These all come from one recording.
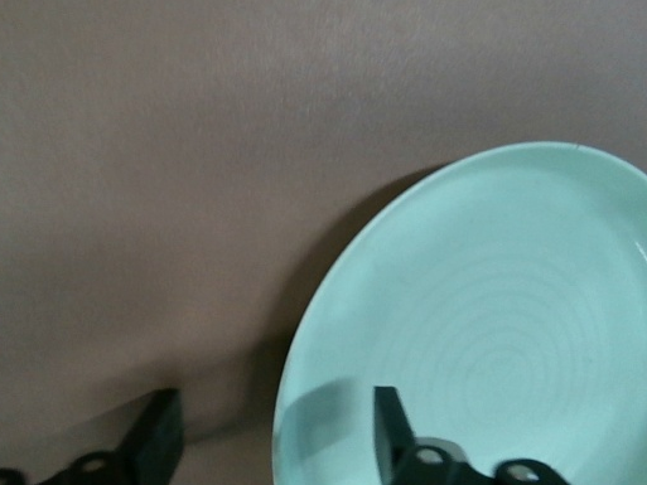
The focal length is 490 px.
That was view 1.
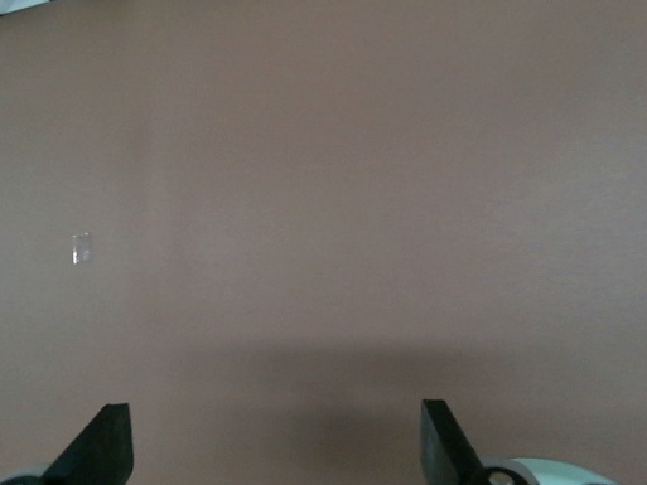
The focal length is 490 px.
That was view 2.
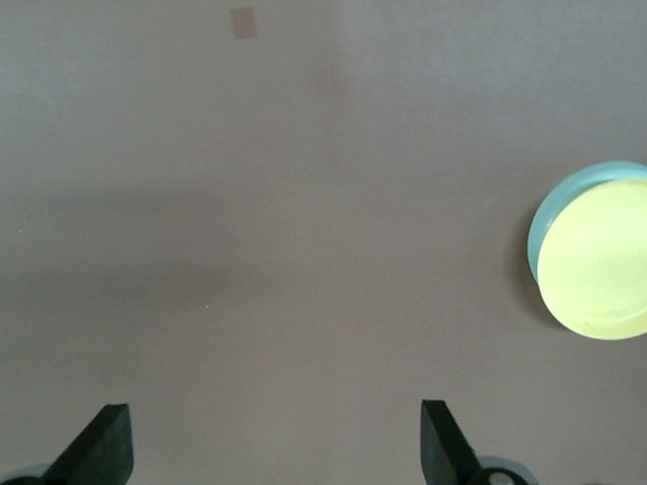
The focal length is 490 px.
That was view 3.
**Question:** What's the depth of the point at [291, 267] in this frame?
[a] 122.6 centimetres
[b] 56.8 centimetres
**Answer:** b

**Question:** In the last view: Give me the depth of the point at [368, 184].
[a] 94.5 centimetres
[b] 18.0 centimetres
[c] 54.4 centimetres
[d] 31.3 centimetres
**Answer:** c

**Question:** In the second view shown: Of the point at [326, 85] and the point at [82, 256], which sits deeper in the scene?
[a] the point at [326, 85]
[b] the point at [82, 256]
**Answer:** b

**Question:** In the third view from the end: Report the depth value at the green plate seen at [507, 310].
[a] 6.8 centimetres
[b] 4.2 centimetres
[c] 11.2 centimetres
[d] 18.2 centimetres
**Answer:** d

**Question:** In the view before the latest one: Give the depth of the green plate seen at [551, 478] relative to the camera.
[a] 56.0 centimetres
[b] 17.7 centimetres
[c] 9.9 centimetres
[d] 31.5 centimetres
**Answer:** d

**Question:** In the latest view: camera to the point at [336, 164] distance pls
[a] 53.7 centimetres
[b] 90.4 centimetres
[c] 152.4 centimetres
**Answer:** a

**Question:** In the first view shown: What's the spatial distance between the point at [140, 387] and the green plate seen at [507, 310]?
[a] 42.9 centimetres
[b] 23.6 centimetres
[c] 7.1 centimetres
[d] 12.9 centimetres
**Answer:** d

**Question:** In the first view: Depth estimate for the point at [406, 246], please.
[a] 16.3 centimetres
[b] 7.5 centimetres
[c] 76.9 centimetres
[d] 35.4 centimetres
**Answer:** a

